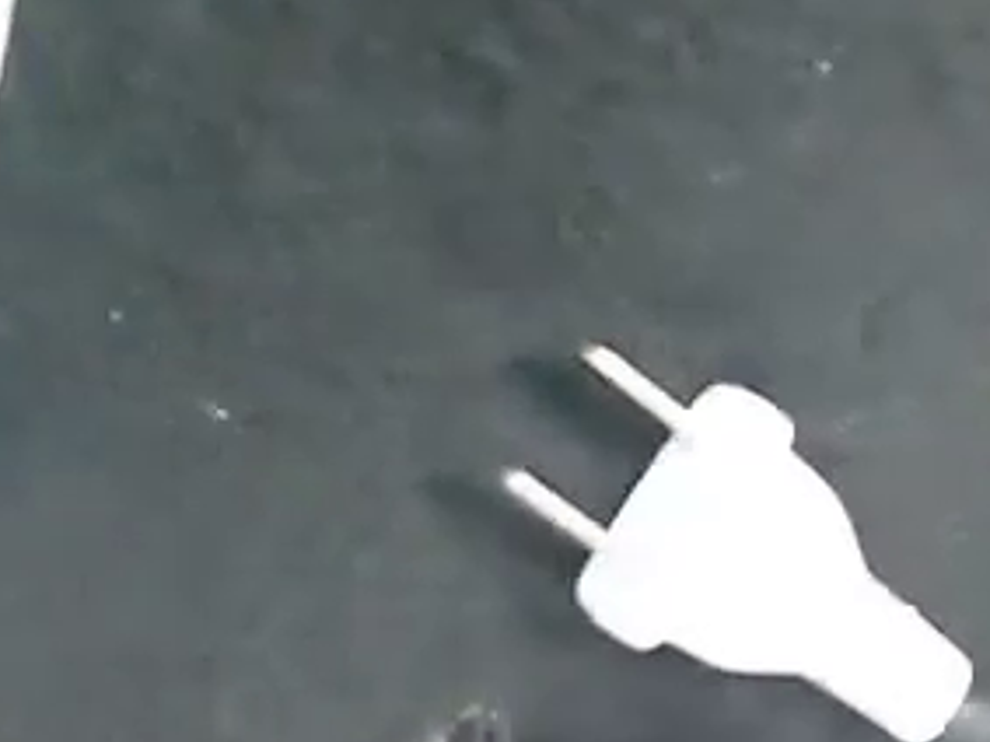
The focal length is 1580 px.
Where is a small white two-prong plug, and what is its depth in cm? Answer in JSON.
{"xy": [729, 561], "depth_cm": 14.8}
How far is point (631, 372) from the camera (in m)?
0.143
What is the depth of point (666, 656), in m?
0.155
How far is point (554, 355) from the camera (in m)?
0.140
